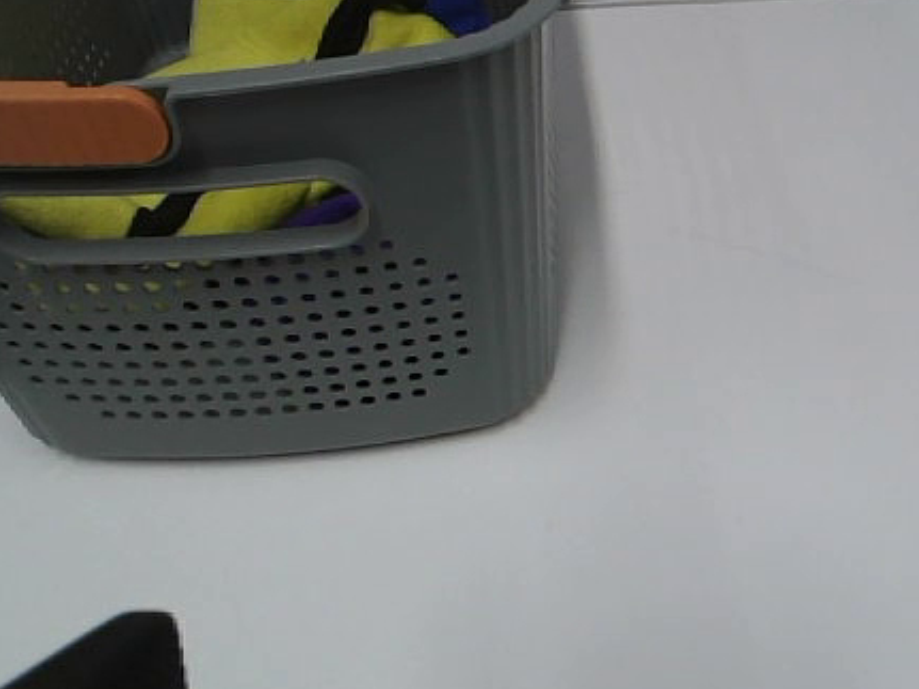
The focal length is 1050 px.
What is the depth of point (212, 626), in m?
0.385
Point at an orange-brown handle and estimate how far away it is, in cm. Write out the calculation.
Position in the image: (30, 126)
Endpoints: (40, 168), (42, 83)
Apparent size = √((42 - 40)² + (168 - 83)²) = 85 px
Real size ≈ 2.3 cm
Distance = focal length · real size / apparent size = 1050 · 2.3 / 85 = 28.4 cm
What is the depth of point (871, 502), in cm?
41.0
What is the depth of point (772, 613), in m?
0.382
